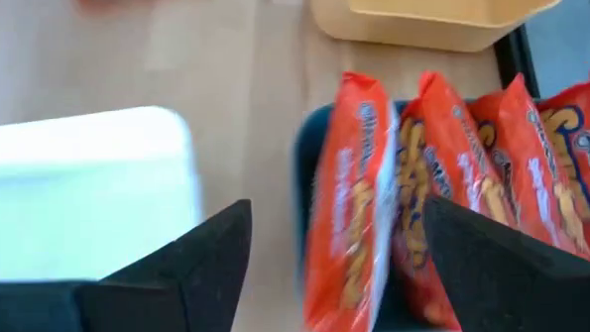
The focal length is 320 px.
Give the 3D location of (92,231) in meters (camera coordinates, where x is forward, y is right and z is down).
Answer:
(0.239, -0.149, 0.048)

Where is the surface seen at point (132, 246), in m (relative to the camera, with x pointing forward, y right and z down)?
(0.238, -0.119, 0.059)

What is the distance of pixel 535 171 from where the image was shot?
0.524 ft

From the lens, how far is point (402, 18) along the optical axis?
0.830 ft

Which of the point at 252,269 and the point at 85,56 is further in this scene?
the point at 85,56

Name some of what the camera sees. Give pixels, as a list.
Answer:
- dark blue tray (307, 167)

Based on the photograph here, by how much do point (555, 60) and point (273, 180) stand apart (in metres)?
0.291

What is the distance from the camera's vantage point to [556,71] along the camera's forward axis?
29.5 centimetres

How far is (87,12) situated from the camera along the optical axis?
0.291 metres

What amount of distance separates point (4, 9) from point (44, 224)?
0.201 m

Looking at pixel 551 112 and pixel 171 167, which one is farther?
pixel 171 167

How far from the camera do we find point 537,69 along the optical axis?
0.294 metres

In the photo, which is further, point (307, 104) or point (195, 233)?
point (307, 104)

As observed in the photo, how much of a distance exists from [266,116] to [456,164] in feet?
0.538

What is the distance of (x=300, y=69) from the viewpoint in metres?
0.289

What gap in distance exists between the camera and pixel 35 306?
0.037 m

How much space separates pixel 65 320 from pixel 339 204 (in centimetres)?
11.5

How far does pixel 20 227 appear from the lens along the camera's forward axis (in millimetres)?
237
